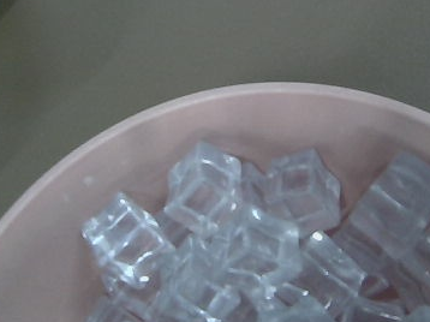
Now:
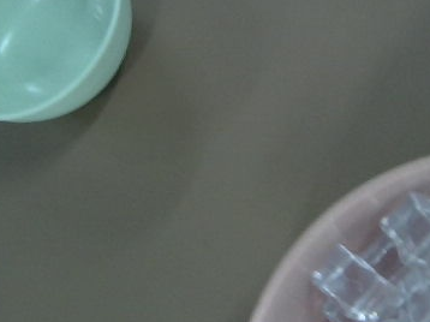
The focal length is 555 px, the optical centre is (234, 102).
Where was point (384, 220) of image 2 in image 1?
[175, 173]
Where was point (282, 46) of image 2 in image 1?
[150, 17]
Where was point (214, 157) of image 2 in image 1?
[54, 123]
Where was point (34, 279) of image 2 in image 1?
out of view
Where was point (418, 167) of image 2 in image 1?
[200, 100]
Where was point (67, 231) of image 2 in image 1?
out of view
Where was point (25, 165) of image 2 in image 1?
out of view
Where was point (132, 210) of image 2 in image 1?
out of view
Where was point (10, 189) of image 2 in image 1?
out of view
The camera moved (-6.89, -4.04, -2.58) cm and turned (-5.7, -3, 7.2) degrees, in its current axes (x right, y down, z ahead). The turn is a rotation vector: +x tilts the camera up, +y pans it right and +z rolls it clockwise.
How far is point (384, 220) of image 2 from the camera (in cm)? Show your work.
Same point in image 1: (175, 173)
Lens distortion: small
Without the rotation = (175, 173) rotated by (5.7, 3, -7.2) degrees = (210, 122)
Parallax in x = 210 − 384 = -174 px
Pixels from centre = 210 − 234 = -24 px
Depth = (focal length × move right − pixels from centre × move ahead) ÷ parallax = (555 × (-6.89) − (-24) × (-2.58)) ÷ (-174) = (-3823.95 − 61.92) ÷ (-174) = -3885.87 ÷ (-174) = 22.3 cm
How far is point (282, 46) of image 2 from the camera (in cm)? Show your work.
Same point in image 1: (150, 17)
Lens distortion: small
Without the rotation = (150, 17) rotated by (5.7, 3, -7.2) degrees = (165, -30)
Parallax in x = 165 − 282 = -117 px
Pixels from centre = 165 − 234 = -69 px
Depth = (focal length × move right − pixels from centre × move ahead) ÷ parallax = (555 × (-6.89) − (-69) × (-2.58)) ÷ (-117) = (-3823.95 − 178.02) ÷ (-117) = -4001.97 ÷ (-117) = 34.2 cm
